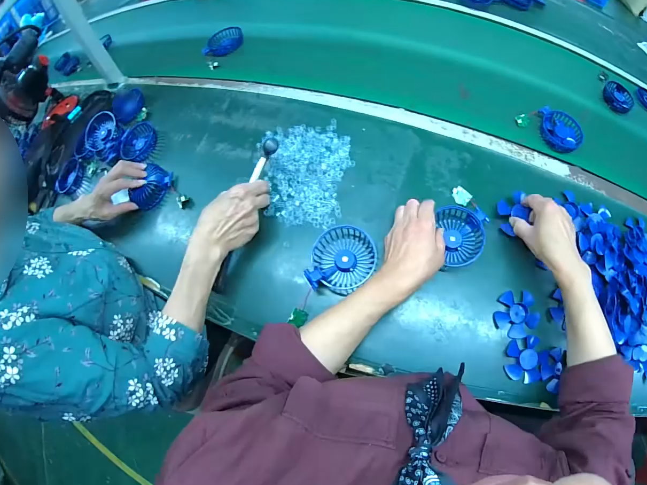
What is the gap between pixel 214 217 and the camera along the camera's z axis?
423mm

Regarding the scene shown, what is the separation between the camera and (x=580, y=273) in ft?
1.032

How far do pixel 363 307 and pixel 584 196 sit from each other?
43.9cm

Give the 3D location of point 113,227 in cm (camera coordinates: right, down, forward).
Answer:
(-41.8, -3.0, 54.9)

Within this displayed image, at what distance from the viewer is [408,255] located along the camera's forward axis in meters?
0.391

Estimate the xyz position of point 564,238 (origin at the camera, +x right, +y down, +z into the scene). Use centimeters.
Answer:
(30.1, -0.6, 33.5)

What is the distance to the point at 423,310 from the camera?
0.442m

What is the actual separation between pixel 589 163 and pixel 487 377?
449 mm

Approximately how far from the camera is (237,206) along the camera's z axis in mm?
431

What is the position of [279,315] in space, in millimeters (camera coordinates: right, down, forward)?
(-67, 105, 476)

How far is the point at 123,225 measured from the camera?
548 millimetres

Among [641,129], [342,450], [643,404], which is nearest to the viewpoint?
[342,450]

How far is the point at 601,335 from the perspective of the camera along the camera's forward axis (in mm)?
286

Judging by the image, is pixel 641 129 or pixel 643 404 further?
pixel 641 129

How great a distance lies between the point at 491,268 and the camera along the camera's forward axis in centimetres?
44.4

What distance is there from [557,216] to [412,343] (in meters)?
0.266

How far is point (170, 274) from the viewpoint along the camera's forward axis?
1.739 ft

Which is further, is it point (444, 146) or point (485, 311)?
point (444, 146)

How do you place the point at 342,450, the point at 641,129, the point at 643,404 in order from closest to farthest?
the point at 342,450 → the point at 643,404 → the point at 641,129

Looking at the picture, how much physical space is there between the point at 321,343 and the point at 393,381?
10.2cm

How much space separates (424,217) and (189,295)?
1.078ft

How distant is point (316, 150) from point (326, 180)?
62mm

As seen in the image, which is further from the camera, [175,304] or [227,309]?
[227,309]
